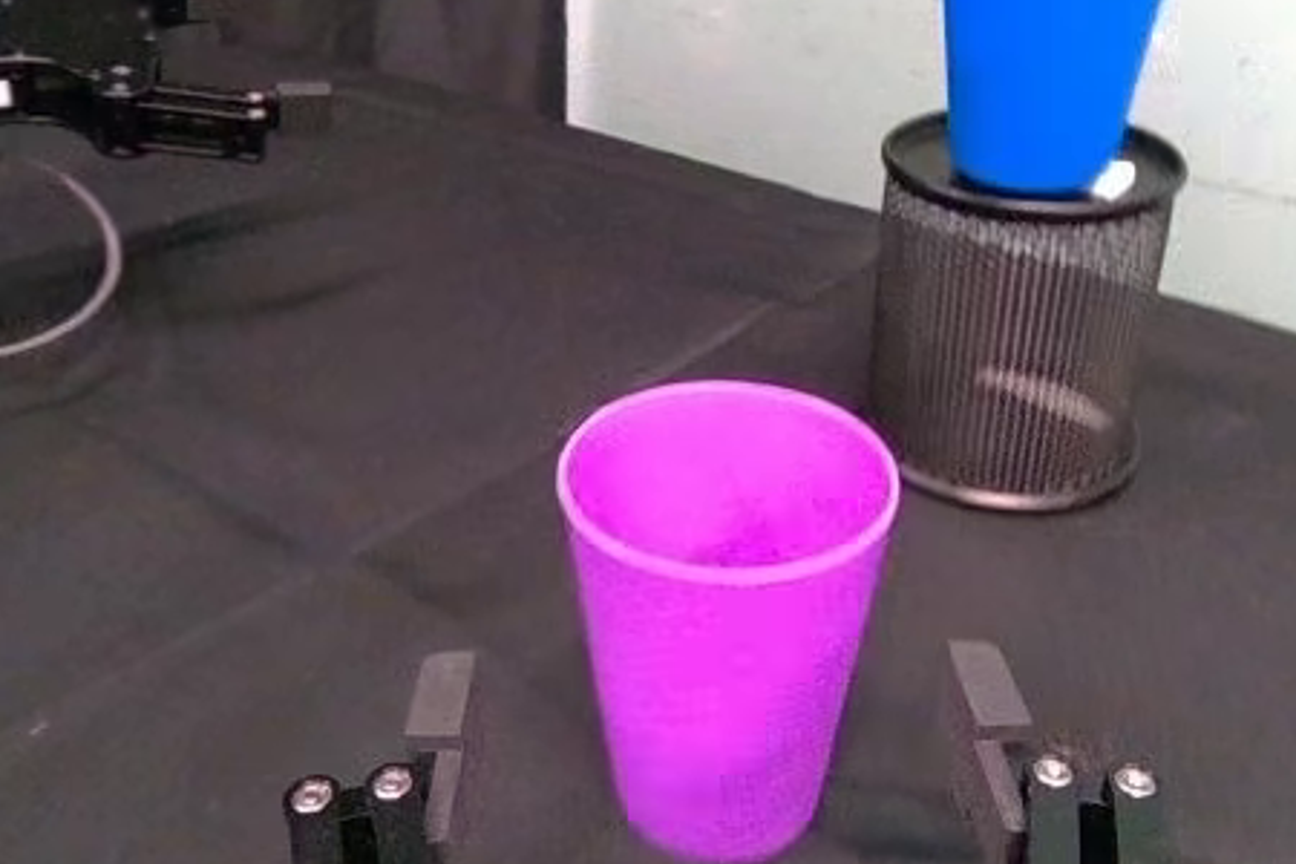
Prompt: Does the purple cup at 727,502 stretch wider than 9.4 centimetres? Reply YES or NO.
Response: NO

Prompt: Work out how long the purple cup at 727,502 is. Tell me briefly.
Response: I make the purple cup at 727,502 about 9.4 centimetres.

Prompt: Along the viewing direction, how far away is the purple cup at 727,502? Tell me briefly.
Response: I'd estimate 24.3 centimetres.

